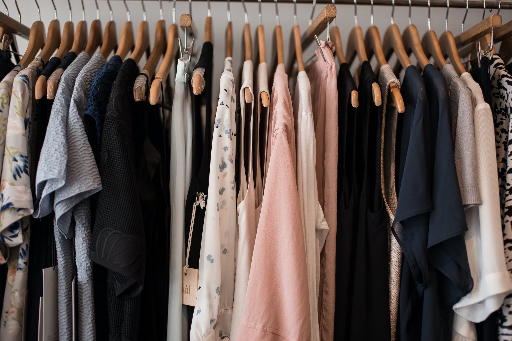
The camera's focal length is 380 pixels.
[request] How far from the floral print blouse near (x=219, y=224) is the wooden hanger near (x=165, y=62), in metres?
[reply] Approximately 0.411 metres.
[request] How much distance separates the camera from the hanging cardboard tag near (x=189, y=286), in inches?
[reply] Approximately 33.5 inches.
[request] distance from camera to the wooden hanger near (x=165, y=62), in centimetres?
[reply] Approximately 91.6 centimetres.
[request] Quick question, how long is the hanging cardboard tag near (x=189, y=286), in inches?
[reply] Approximately 3.3 inches.
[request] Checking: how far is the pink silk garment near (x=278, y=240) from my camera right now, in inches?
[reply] Approximately 31.5 inches.
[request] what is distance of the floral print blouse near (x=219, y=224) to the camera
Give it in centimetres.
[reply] Approximately 82.2 centimetres.
